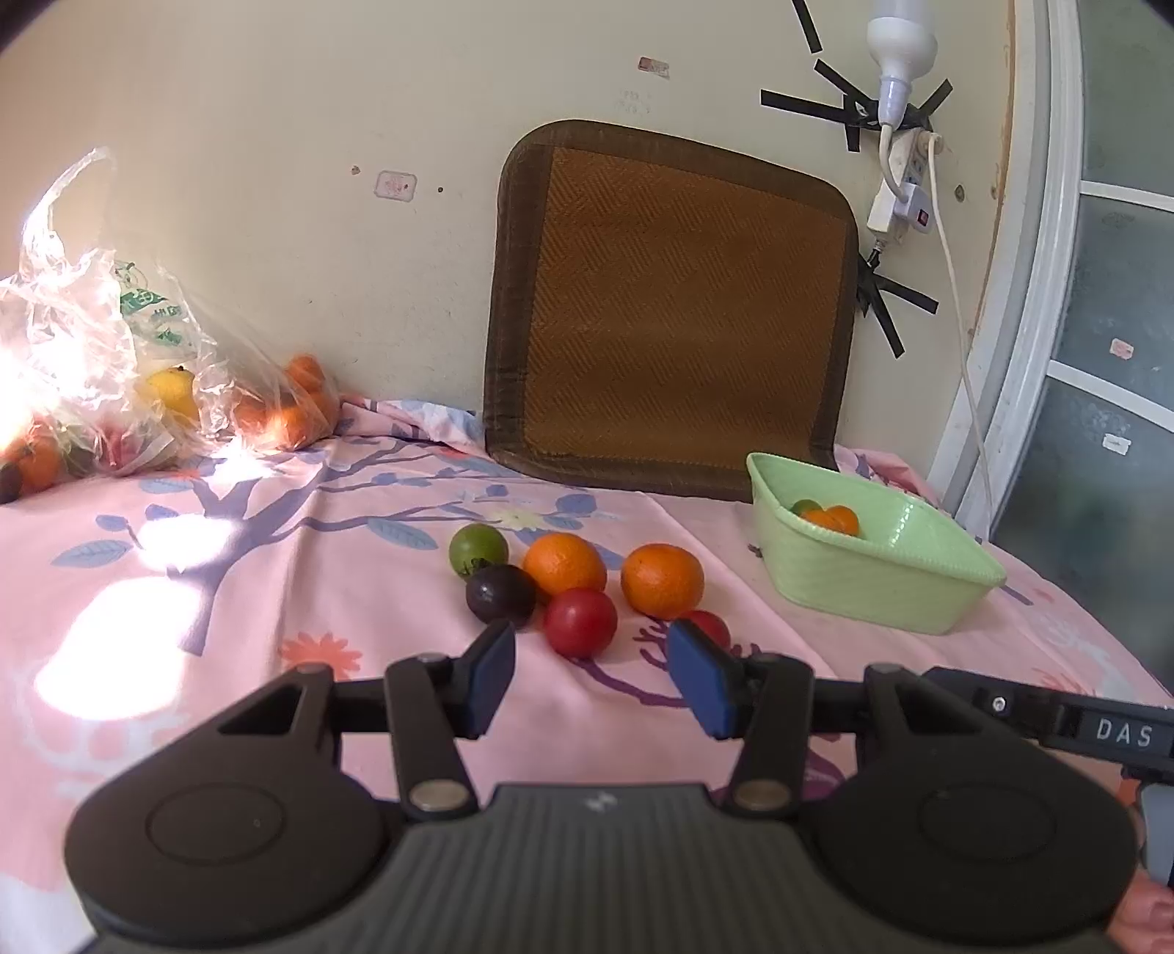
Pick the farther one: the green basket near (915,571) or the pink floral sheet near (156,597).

The green basket is deeper.

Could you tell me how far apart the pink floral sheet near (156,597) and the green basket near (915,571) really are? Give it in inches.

They're about 14.7 inches apart.

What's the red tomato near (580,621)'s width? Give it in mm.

Something like 29 millimetres.

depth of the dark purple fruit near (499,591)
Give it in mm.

It's about 216 millimetres away.

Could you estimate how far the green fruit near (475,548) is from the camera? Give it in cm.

The green fruit near (475,548) sits about 24.0 centimetres away.

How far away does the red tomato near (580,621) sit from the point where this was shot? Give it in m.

Depth: 0.208 metres.

